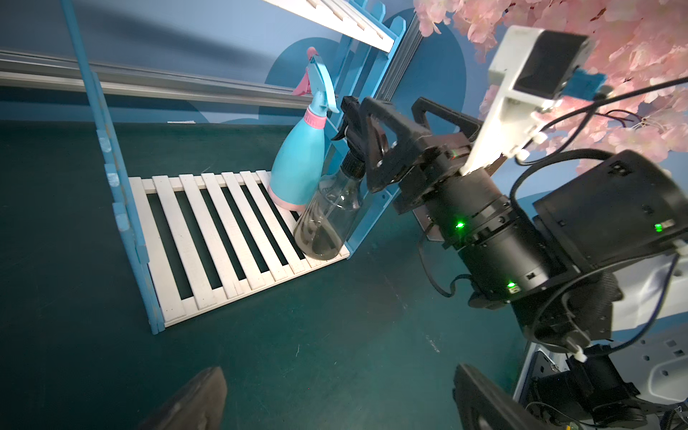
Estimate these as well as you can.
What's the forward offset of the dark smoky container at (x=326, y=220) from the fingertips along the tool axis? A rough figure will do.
about 0.23 m
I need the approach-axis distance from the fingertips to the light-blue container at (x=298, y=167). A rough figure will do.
about 0.30 m
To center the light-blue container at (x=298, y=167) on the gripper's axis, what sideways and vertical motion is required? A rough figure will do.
0.06 m to the left and 0.00 m up
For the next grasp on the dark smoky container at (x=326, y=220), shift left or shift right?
left
